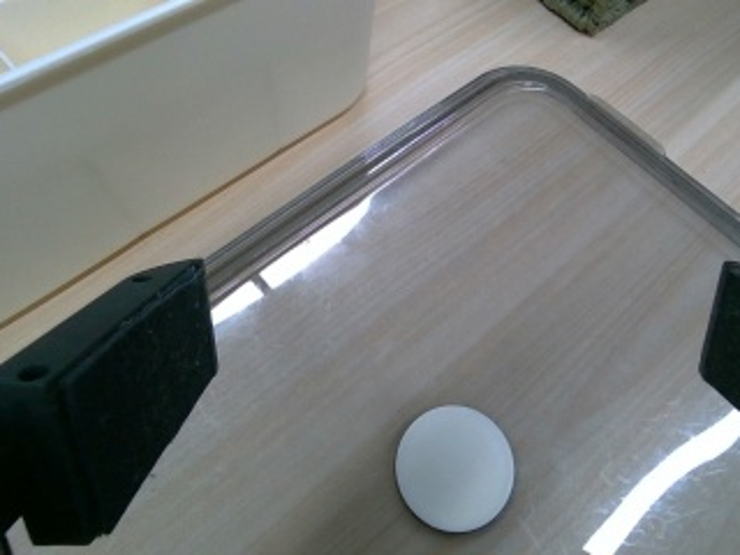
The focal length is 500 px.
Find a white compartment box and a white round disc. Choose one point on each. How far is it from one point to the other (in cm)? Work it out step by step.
White compartment box: pixel (86, 144), depth: about 12.6 cm
White round disc: pixel (454, 463), depth: about 14.6 cm
Difference in the image plane: about 12.9 cm
Depth difference = 14.6 - 12.6 = 2.0 cm
Total distance = sqrt(difference in the image plane^2 + depth difference^2) = sqrt(12.9^2 + 2.0^2) = 13.1 cm
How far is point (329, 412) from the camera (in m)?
0.154
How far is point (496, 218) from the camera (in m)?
0.190
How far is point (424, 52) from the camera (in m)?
0.225
